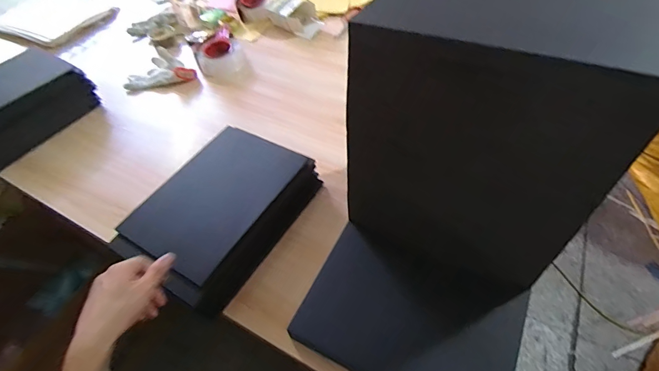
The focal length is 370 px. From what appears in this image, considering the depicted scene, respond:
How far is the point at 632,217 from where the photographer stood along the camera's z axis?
1.57m

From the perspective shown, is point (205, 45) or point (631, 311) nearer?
point (205, 45)

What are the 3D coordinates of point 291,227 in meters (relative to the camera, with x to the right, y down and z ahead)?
(-0.070, 0.079, 0.691)

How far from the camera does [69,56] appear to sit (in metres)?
1.17

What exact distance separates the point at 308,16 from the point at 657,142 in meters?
1.45

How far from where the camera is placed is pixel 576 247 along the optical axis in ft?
4.83

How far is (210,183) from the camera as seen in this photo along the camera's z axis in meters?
0.69

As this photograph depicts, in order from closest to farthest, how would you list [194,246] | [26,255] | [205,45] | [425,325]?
[425,325], [194,246], [205,45], [26,255]

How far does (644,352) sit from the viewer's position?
123.8cm

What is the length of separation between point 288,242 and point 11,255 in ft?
3.40

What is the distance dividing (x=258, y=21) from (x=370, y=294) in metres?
0.97

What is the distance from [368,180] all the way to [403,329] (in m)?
0.22

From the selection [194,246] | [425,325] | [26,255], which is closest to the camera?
[425,325]

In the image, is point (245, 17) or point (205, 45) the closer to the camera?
point (205, 45)

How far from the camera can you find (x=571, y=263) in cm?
144.4

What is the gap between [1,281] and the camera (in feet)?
3.76

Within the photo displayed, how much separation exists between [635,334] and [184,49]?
176.4 cm

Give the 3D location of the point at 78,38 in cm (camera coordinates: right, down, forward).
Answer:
(-82.7, -48.6, 122.3)

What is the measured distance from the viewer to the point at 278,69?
3.399ft

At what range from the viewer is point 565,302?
1.37 m

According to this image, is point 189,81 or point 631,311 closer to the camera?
point 189,81

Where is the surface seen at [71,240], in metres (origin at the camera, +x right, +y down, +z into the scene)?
(-0.861, 0.185, 1.240)

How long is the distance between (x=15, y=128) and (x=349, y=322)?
894mm
